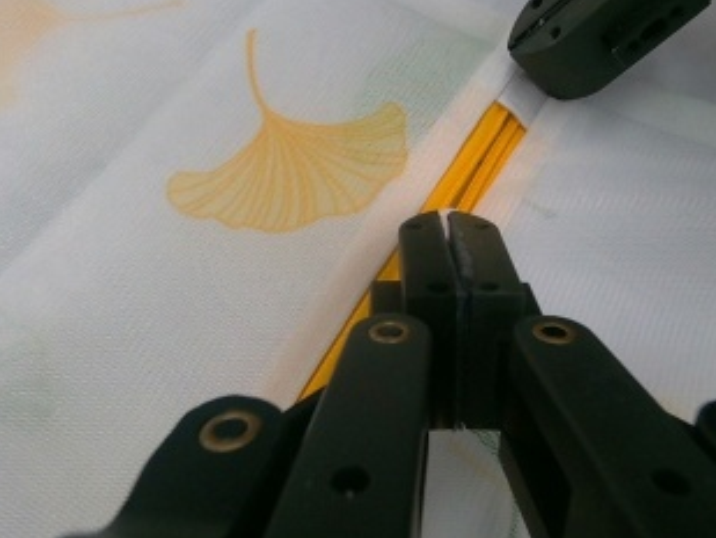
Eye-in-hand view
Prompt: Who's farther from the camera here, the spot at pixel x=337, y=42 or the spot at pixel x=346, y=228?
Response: the spot at pixel x=337, y=42

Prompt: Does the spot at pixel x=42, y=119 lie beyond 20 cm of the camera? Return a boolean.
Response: false

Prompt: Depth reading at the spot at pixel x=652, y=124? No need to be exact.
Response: about 13 cm

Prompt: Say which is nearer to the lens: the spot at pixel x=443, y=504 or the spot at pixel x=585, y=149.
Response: the spot at pixel x=443, y=504

